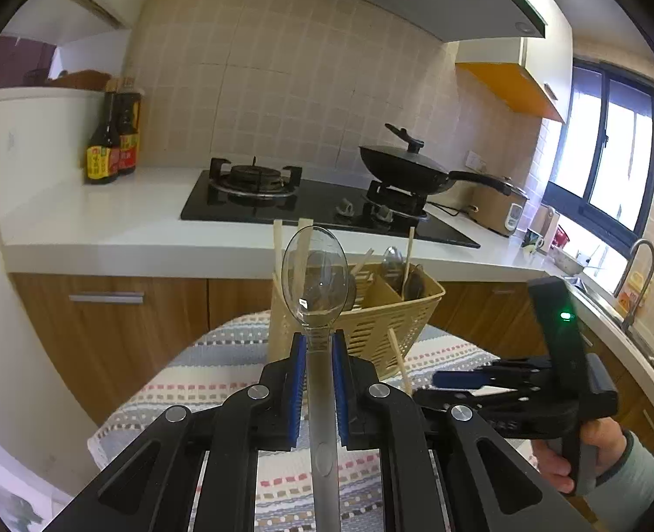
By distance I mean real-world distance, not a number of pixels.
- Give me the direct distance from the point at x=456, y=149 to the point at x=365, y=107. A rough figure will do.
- 20 in
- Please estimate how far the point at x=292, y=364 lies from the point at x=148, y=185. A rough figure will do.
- 24 in
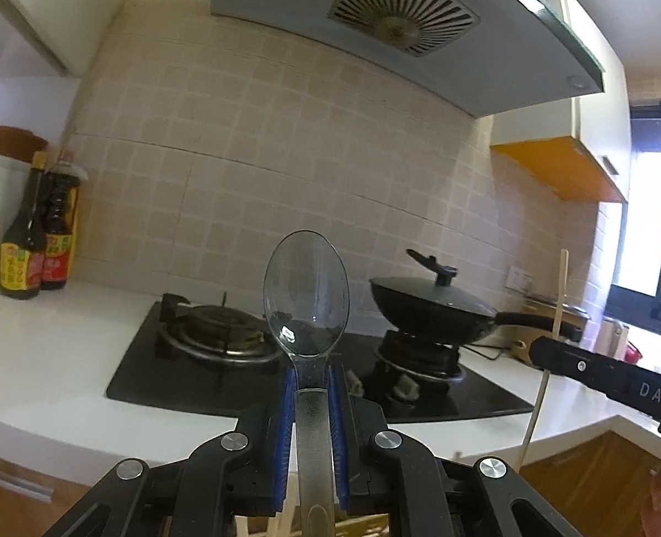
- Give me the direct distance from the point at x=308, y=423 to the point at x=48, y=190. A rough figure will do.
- 28 in
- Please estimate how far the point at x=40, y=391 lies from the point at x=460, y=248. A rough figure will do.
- 44 in
